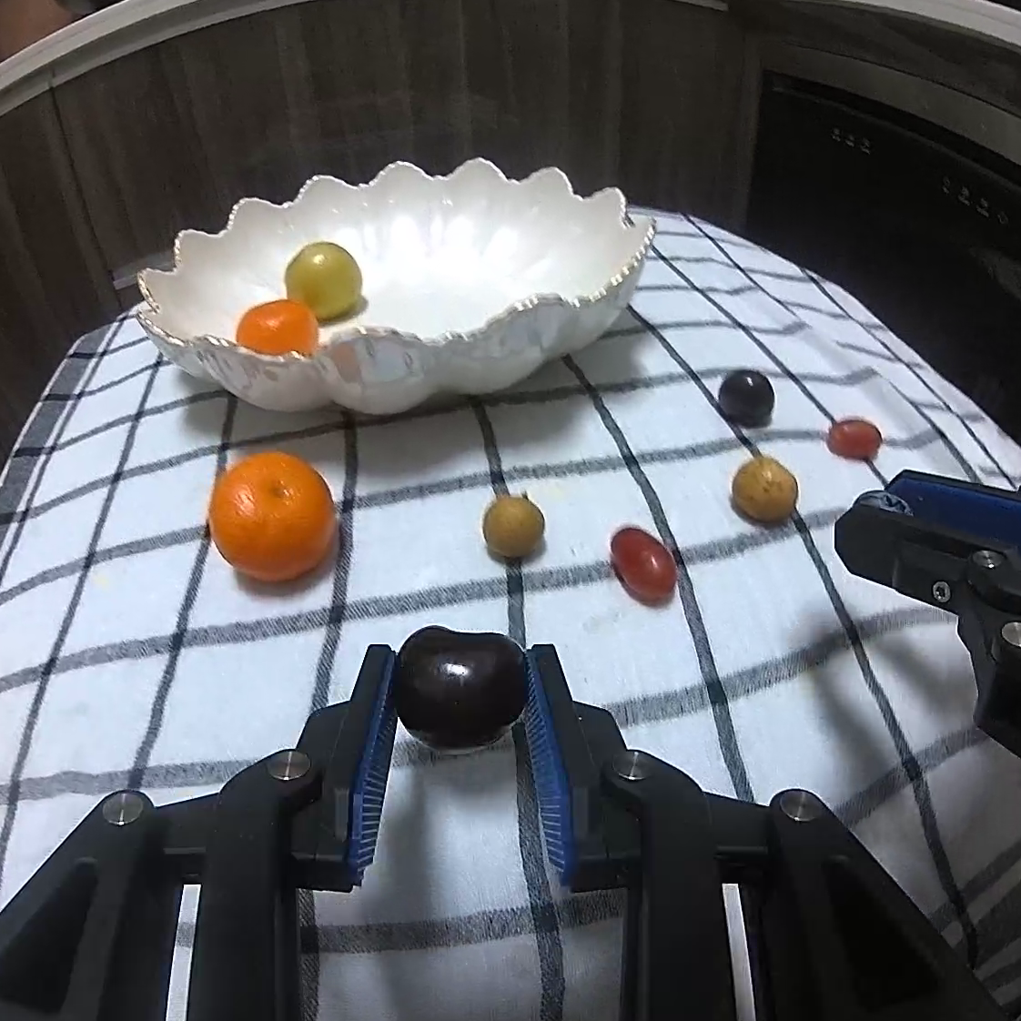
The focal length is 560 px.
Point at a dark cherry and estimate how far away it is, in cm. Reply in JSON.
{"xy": [459, 688], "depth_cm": 10.5}
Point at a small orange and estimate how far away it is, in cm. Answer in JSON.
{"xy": [277, 328], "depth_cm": 26.0}
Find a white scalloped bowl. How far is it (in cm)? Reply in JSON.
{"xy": [467, 356], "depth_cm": 20.4}
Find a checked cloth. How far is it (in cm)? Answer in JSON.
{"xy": [121, 629], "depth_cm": 18.5}
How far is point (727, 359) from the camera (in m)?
0.28
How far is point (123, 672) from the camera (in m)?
0.17
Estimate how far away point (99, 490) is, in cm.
23.9
